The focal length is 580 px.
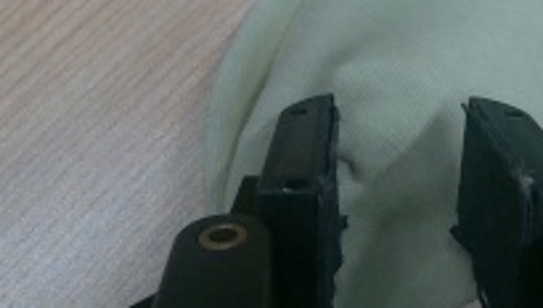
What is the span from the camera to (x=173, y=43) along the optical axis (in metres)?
0.13

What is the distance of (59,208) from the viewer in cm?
12.1

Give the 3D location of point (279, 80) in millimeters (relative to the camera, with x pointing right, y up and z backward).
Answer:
(2, 13, -104)

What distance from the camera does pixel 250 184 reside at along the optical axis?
3.39 inches

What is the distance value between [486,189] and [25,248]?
0.09m

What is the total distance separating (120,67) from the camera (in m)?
0.13

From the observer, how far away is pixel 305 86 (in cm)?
10.2

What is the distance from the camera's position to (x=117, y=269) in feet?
0.39

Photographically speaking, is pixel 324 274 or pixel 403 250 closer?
pixel 324 274

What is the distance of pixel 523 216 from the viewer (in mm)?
67

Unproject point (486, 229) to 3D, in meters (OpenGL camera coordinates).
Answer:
(0.031, -0.011, -0.081)

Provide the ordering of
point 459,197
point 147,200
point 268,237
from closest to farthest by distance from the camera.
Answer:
point 268,237 < point 459,197 < point 147,200

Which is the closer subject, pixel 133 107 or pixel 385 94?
pixel 385 94

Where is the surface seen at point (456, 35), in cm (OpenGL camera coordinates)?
(3.4, 2.2, -10.1)

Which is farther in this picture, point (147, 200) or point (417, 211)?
point (147, 200)

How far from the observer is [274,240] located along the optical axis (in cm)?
7.4

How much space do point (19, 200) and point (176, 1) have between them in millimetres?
52

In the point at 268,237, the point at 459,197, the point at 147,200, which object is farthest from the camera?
the point at 147,200

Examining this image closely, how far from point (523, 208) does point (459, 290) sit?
1.24 inches

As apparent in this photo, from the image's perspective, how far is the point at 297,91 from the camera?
0.10 meters

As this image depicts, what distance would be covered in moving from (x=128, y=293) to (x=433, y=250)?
5.9 centimetres

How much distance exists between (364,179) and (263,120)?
21 mm
